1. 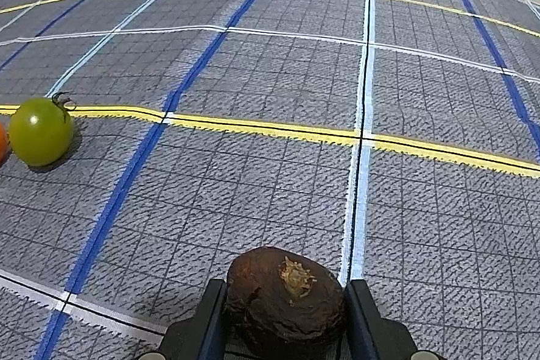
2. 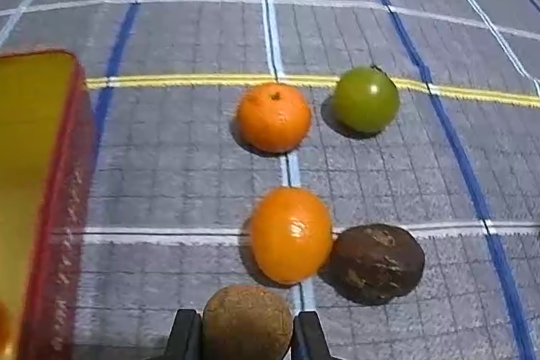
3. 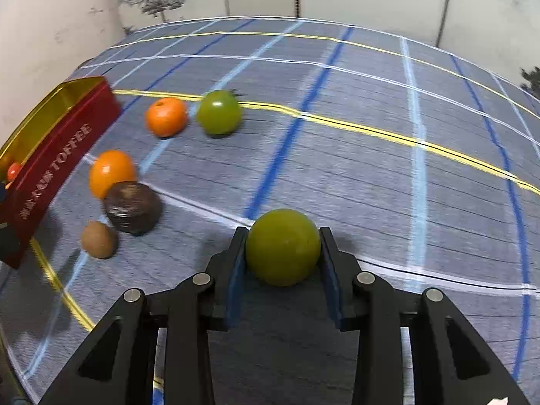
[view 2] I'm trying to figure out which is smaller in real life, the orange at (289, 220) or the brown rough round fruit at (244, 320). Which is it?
the brown rough round fruit
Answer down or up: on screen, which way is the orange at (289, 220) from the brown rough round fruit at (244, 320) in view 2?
up
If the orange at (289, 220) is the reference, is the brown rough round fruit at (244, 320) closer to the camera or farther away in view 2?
closer
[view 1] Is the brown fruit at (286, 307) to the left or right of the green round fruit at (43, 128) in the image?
right
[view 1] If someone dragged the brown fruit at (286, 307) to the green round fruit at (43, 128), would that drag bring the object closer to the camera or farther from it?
farther
